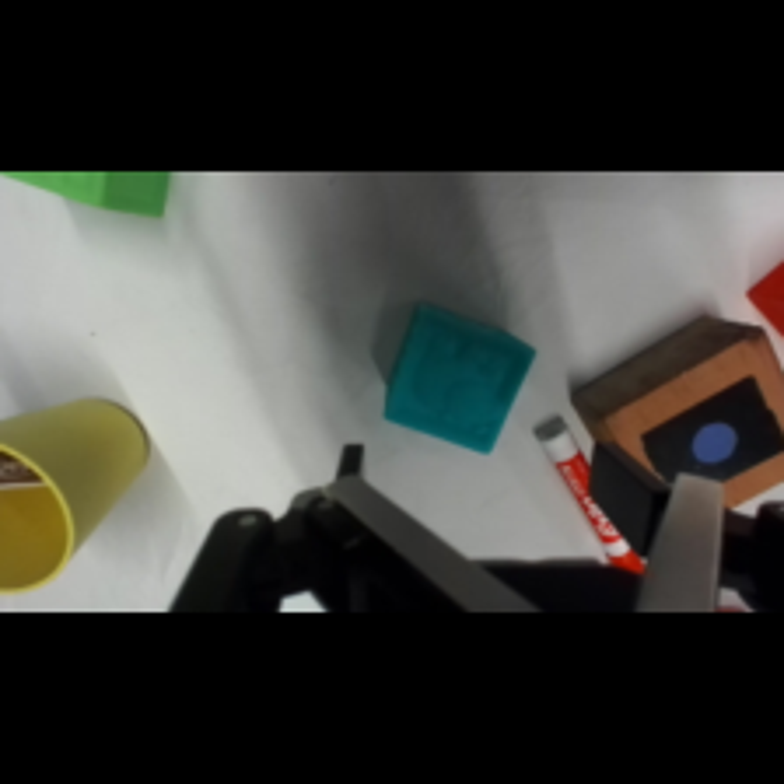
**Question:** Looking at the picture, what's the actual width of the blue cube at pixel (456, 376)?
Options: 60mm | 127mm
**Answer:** 60mm

